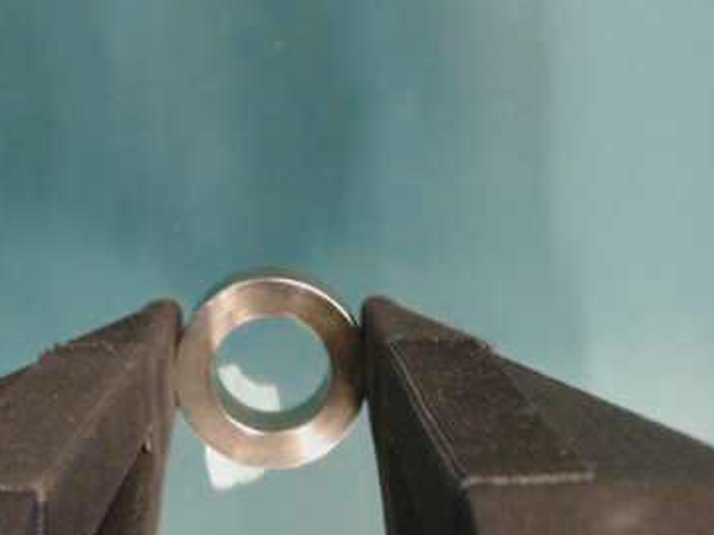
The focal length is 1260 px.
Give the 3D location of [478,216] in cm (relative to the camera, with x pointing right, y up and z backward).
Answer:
(1.9, 0.8, -19.8)

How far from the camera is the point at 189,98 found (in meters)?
0.193

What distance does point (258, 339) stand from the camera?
195mm

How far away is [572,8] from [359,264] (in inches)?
2.03

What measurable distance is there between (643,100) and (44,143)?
3.67 inches

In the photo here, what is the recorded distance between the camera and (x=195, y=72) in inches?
7.59

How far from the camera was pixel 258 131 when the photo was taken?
193 mm

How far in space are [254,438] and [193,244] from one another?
0.042 metres

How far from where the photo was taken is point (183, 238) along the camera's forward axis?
0.194 m

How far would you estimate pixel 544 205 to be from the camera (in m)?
0.199

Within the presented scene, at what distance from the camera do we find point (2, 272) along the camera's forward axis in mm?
194

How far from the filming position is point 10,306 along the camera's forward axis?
0.194 metres

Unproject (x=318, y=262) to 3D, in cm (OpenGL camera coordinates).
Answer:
(-0.6, 0.1, -19.6)

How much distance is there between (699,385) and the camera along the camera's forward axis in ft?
0.663

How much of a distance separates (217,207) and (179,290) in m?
0.014

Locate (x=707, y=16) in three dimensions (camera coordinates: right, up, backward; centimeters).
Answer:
(5.4, 3.9, -19.9)
